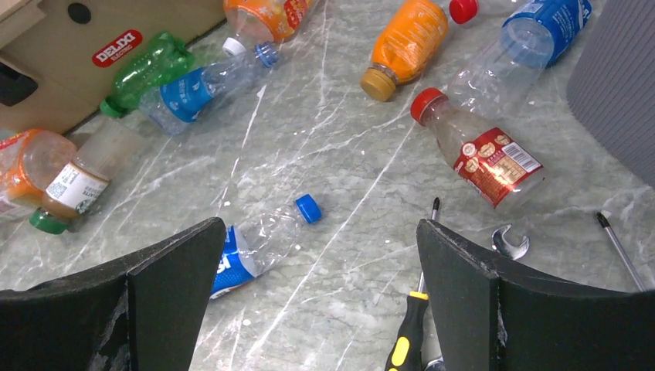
What depth does the camera see the orange bottle @ (x=410, y=39) at (centimetres)? Number only.
=> 37.3
What lateral offset do the fingertips have to make up to be aligned with the orange bottle @ (x=410, y=39) (centimetres)? Number only. Use signs: + is right.
=> 9.1
